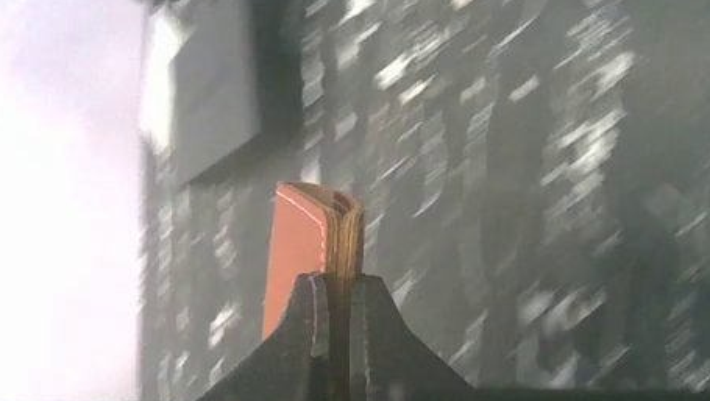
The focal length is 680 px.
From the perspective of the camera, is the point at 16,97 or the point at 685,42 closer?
the point at 685,42

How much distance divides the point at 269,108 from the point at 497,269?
180 millimetres

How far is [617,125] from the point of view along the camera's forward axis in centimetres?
20.1

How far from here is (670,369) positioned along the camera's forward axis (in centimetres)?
18.7

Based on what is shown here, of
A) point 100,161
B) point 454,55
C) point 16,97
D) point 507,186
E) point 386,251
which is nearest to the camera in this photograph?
point 507,186

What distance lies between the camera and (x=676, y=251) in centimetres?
18.5

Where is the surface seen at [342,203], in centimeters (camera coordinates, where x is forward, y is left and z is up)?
(14.5, 0.3, -0.1)

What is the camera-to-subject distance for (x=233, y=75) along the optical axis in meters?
0.41

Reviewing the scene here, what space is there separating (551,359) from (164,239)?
489 mm

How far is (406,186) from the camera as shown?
29.7cm

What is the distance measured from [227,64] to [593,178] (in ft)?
0.88

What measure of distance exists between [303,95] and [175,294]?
0.30 meters

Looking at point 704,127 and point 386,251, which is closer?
point 704,127

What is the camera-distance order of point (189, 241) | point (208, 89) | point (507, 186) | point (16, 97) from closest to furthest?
point (507, 186) < point (208, 89) < point (189, 241) < point (16, 97)

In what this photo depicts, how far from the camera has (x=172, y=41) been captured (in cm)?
52.9

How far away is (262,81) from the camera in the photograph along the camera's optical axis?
0.38m

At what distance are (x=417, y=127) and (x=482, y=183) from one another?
48 mm

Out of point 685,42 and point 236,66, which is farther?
point 236,66

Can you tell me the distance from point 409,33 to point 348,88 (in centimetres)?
5.6

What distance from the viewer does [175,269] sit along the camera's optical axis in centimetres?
61.3

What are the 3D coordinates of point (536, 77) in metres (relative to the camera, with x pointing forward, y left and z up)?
(0.229, -0.061, 0.042)

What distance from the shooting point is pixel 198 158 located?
46.6 centimetres

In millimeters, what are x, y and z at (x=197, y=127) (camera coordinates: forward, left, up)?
(469, 109, 51)
